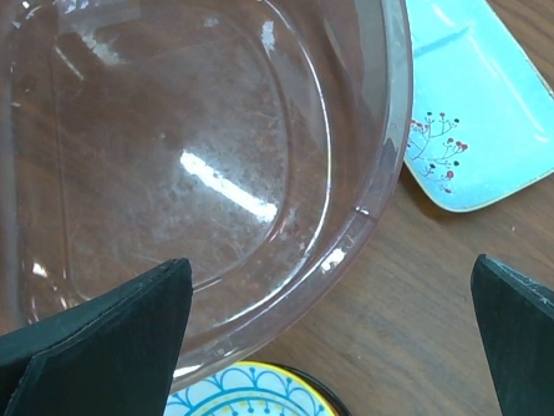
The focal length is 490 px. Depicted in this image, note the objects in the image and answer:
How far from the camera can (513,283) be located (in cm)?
11.1

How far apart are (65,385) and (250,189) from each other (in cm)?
31.1

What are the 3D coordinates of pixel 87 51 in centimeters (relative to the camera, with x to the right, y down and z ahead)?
(-16.4, -13.7, 44.9)

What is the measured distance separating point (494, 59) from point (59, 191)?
371 mm

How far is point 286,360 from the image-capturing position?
35.2 centimetres

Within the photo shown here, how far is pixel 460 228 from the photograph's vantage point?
366 millimetres

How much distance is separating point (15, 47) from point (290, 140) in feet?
0.859

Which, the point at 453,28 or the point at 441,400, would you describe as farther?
the point at 453,28

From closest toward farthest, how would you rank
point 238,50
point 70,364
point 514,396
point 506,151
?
point 70,364
point 514,396
point 506,151
point 238,50

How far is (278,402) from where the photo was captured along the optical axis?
274mm

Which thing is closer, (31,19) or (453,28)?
(453,28)

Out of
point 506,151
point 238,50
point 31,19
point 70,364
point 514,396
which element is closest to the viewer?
point 70,364

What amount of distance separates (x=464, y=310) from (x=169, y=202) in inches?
9.47

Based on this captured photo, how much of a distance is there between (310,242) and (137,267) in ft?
0.433

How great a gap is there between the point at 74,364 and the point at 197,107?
1.155 feet

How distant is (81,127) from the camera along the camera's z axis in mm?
426

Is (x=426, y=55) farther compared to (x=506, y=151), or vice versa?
(x=426, y=55)

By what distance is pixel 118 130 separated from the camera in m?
0.422

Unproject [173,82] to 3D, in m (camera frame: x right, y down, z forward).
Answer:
(-0.087, -0.107, 0.430)

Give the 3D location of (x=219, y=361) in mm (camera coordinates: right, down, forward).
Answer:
(-24, 66, 212)

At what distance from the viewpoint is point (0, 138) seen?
17.00 inches

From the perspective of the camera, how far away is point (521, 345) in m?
0.105

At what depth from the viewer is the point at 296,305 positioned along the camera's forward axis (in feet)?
0.685
